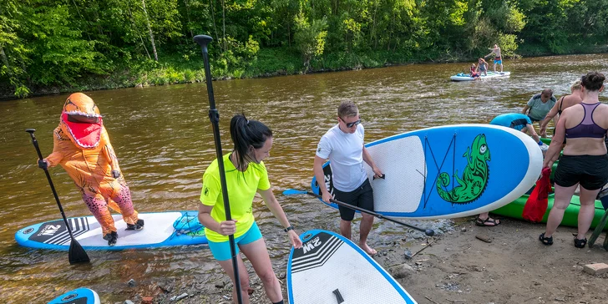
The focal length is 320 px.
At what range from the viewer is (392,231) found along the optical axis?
4.54 meters

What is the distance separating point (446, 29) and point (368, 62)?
1144cm

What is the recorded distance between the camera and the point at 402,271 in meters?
3.53

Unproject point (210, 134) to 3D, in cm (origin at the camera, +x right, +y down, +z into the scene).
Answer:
(-304, -55, 1034)

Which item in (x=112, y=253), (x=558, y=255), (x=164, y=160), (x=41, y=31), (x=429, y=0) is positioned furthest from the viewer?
(x=429, y=0)

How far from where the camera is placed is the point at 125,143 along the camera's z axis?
10.1 metres

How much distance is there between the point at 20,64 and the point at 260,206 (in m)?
26.2

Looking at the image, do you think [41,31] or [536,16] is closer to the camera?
[41,31]

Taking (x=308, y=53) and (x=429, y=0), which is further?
(x=429, y=0)

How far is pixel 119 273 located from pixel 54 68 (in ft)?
86.3

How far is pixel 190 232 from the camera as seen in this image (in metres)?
4.68

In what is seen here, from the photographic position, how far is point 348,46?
112 feet

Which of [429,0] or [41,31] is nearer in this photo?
[41,31]

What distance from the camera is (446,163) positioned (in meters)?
4.29

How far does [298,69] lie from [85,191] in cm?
2780

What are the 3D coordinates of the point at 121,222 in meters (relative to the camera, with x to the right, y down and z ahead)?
(-2.95, 1.14, 5.16)

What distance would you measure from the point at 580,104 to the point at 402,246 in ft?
8.13

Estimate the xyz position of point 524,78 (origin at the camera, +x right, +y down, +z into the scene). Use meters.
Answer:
(12.29, -4.08, 17.84)

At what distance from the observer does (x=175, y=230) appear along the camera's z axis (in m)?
4.72

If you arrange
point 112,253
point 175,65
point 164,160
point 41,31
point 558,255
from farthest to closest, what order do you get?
point 175,65
point 41,31
point 164,160
point 112,253
point 558,255

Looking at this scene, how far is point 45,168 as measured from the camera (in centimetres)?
387

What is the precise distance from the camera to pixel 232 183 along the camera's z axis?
238 centimetres

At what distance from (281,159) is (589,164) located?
224 inches
